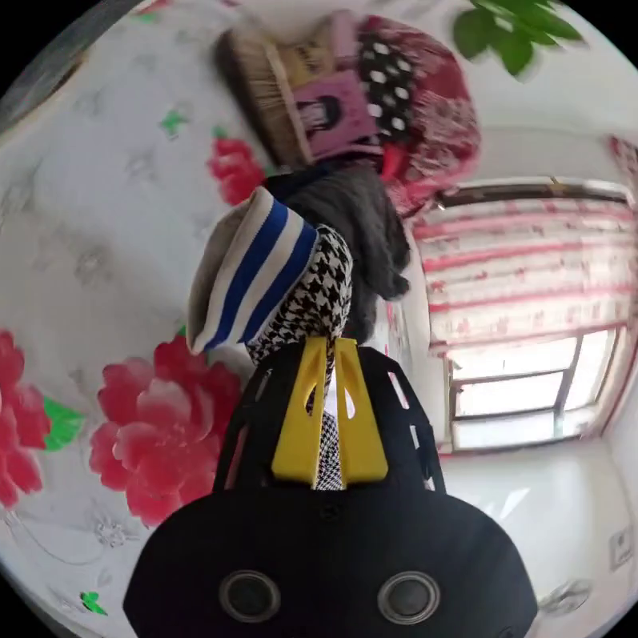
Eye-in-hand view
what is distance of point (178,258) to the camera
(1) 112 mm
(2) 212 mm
2
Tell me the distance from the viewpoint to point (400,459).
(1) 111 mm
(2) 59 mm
2
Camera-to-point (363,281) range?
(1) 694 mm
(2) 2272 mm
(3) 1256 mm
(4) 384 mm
4
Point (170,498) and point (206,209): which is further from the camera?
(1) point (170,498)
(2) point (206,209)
2
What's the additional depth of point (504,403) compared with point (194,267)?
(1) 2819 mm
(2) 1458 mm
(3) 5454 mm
2
